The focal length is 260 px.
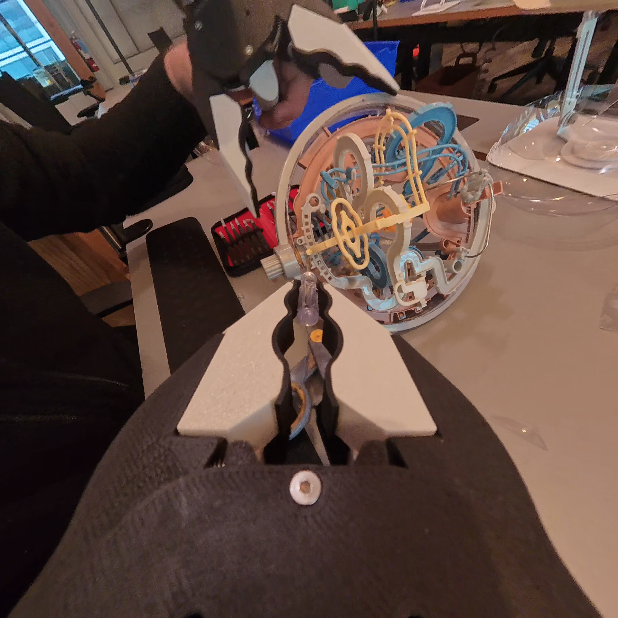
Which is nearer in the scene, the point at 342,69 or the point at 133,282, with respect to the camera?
the point at 342,69

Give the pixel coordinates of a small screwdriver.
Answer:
[307,301]

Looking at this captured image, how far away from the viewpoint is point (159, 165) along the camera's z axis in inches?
13.89

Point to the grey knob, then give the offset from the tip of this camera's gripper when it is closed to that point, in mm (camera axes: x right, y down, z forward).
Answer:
(276, 266), offset (-28, -21, 67)

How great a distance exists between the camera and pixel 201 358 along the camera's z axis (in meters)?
0.083

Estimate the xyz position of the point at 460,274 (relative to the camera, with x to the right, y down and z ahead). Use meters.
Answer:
(0.130, -0.030, 0.224)

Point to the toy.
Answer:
[384,214]

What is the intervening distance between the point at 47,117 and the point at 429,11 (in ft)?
8.232

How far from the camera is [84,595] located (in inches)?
1.48

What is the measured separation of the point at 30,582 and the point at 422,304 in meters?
0.336

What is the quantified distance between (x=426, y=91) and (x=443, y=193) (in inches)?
97.34

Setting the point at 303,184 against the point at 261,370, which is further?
the point at 303,184

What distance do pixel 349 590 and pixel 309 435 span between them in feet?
0.680

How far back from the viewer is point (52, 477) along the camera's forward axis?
186 millimetres

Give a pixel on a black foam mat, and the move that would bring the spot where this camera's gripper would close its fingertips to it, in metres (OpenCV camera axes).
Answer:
(187, 284), offset (-0.174, -0.020, 0.218)

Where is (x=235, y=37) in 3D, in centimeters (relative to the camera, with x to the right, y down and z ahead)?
(-5.9, -21.6, 20.6)

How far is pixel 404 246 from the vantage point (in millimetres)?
173

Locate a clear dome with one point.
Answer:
[551,187]

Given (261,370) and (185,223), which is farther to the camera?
(185,223)

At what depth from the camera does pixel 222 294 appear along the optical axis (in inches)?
13.68

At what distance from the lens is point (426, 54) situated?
6.486 ft

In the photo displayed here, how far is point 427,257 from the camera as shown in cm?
19.9
